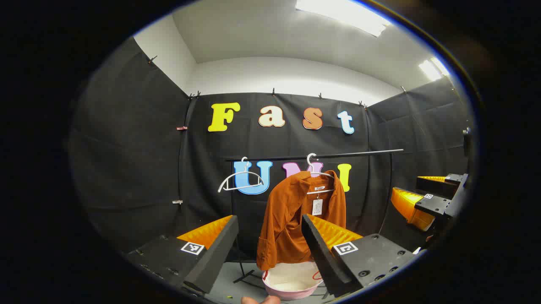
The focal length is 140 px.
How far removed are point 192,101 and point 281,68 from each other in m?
1.448

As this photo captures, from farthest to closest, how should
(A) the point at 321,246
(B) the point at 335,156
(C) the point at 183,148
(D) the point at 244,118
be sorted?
(D) the point at 244,118 > (C) the point at 183,148 > (B) the point at 335,156 > (A) the point at 321,246

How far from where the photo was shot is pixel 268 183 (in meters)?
1.082

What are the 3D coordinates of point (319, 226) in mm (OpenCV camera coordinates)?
(52, 84, 114)

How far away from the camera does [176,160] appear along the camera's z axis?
3.059 feet

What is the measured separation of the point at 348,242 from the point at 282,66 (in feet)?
7.614

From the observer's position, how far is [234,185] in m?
1.066

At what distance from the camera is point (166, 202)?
2.418 feet

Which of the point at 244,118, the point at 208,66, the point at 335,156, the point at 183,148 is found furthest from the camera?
the point at 208,66

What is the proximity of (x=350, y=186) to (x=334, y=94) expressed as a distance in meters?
1.263

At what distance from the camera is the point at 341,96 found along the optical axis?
1.410 meters

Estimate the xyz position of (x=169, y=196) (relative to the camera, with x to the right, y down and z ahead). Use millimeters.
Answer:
(-778, 370, 790)

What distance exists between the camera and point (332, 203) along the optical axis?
1.832 feet

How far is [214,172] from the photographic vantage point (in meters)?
1.074

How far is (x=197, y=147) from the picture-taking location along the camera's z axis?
3.487ft

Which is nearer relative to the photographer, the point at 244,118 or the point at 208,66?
the point at 244,118

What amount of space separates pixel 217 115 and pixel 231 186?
744 mm

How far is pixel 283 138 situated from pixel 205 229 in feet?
3.757

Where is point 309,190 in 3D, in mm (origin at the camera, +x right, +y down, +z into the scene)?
(188, 191, 599)

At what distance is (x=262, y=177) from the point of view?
1087mm

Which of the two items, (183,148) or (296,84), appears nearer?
(183,148)

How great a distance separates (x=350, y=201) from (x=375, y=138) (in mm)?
823

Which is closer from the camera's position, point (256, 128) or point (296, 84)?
point (256, 128)
